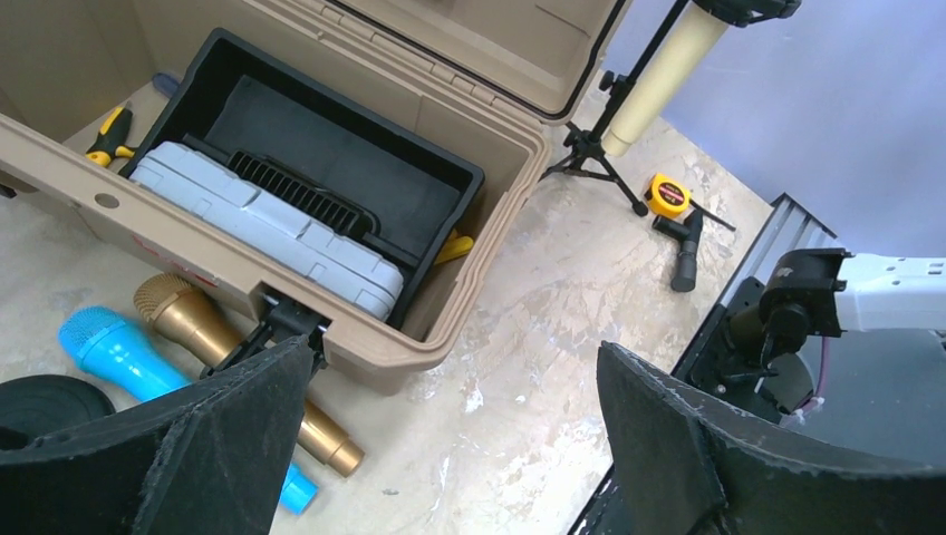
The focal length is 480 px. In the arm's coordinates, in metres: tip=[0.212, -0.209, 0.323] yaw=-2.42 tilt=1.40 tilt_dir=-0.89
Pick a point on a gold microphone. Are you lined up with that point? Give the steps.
Gold microphone: at (172, 303)
Where the gripper would land, going straight down: (383, 488)
Gap right in the picture ~ -0.188 m
Gap up in the picture ~ 0.125 m
Picture right, in the arm's axes = (cos(yaw), sin(yaw)) = (cos(-2.42), sin(-2.42)) = (-0.751, -0.661)
Picture up, in the arm's axes = (-sin(yaw), cos(yaw)) = (0.661, -0.751)
Move = gap right * picture right + gap up * picture up = -0.188 * (-0.751, -0.661) + 0.125 * (0.661, -0.751) = (0.224, 0.030) m
Target = tip + move = (0.212, -0.209) + (0.224, 0.030) = (0.436, -0.179) m
Length of the move = sqrt(0.224**2 + 0.030**2) = 0.226 m
Lined up (within 0.02 m)? 0.226 >= 0.02, so no
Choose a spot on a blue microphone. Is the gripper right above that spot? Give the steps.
Blue microphone: at (103, 340)
Where the gripper would land, going straight down: (383, 488)
Gap right in the picture ~ -0.225 m
Gap up in the picture ~ 0.088 m
Picture right, in the arm's axes = (cos(yaw), sin(yaw)) = (cos(-2.42), sin(-2.42)) = (-0.751, -0.661)
Picture up, in the arm's axes = (-sin(yaw), cos(yaw)) = (0.661, -0.751)
Move = gap right * picture right + gap up * picture up = -0.225 * (-0.751, -0.661) + 0.088 * (0.661, -0.751) = (0.227, 0.083) m
Target = tip + move = (0.212, -0.209) + (0.227, 0.083) = (0.439, -0.126) m
Length of the move = sqrt(0.227**2 + 0.083**2) = 0.242 m
Lined up (within 0.02 m)? 0.242 >= 0.02, so no
